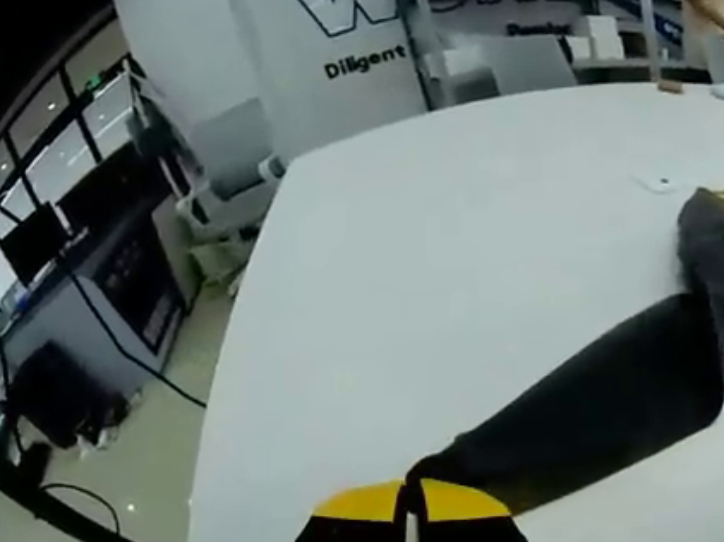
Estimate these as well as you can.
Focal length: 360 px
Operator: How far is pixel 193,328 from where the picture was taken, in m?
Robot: 1.924 m
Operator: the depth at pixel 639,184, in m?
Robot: 0.300 m
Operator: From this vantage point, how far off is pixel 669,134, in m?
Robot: 0.390 m
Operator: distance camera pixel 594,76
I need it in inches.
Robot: 77.1 in
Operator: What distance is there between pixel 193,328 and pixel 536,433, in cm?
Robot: 209.4 cm
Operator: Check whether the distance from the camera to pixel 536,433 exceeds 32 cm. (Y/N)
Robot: N
